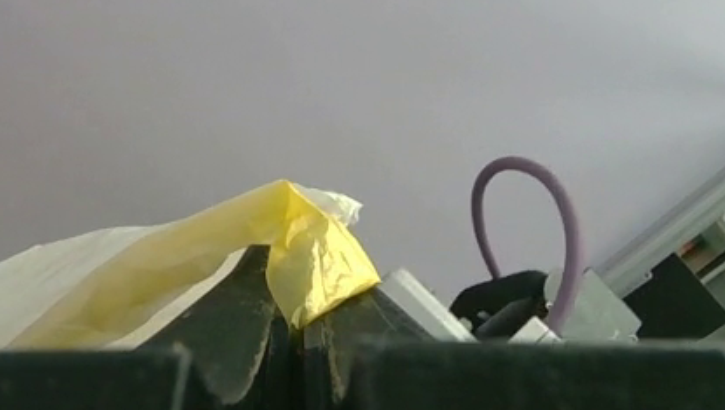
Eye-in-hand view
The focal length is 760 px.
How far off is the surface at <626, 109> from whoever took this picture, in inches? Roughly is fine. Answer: 36 inches
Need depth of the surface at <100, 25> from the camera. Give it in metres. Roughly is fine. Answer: 0.82 metres
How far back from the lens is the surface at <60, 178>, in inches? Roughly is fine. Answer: 35 inches
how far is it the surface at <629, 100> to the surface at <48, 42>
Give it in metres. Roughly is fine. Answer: 0.68 metres
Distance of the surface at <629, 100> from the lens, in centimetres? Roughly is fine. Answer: 92 centimetres
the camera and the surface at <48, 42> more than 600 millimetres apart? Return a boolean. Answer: True
